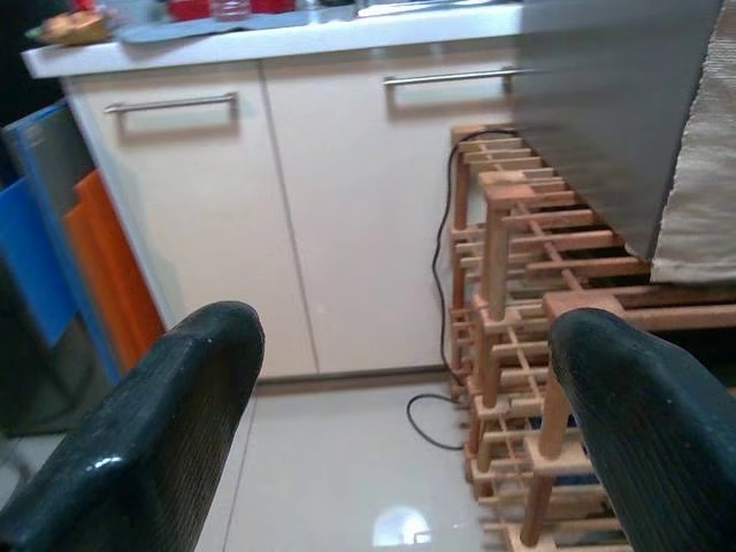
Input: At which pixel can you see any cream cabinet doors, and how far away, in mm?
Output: column 346, row 219, 865 mm
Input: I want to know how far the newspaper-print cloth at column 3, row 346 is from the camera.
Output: I don't see the newspaper-print cloth anywhere in the frame.
